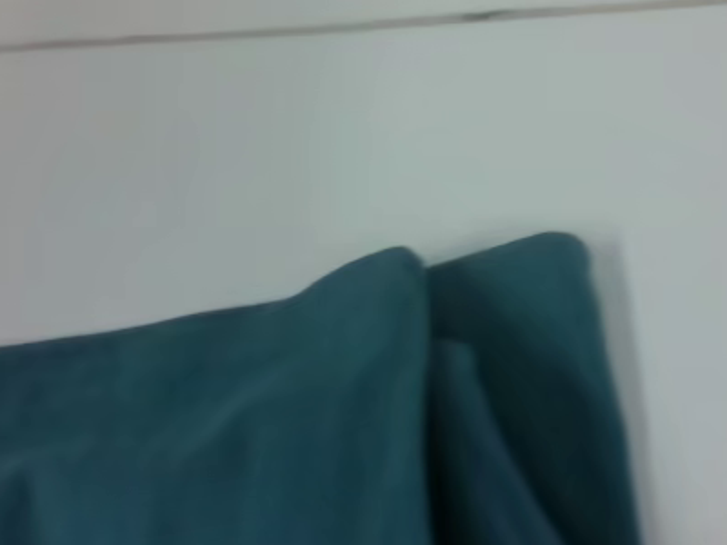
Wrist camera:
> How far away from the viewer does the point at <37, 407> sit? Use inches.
11.9 inches
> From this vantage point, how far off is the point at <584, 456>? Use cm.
25.3 centimeters
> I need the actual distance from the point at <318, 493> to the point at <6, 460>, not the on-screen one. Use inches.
3.5 inches
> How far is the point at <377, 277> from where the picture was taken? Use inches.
11.3 inches
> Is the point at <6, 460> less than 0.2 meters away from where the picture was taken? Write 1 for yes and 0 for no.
0
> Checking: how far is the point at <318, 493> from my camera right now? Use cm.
26.6 centimeters
